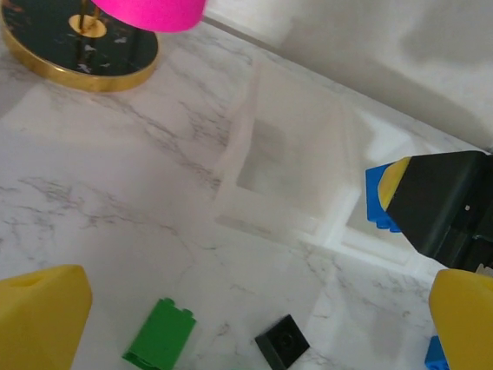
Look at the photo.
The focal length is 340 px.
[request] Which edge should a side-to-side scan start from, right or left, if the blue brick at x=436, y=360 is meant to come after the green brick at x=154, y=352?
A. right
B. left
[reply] B
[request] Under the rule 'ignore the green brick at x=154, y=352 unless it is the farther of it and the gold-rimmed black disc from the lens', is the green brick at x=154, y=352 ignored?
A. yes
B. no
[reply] A
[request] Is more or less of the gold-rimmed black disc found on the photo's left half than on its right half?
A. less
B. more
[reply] B
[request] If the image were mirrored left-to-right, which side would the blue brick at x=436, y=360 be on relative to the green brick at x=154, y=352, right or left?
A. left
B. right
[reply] A
